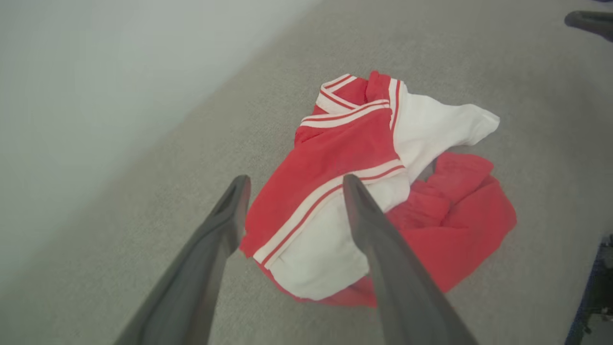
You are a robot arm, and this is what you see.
[INFO] point <305, 263> depth from viewpoint: 187mm
[INFO] point <523, 76> depth from viewpoint: 298mm
[INFO] point <45, 231> depth from viewpoint: 436mm
[INFO] point <275, 265> depth from viewpoint: 199mm
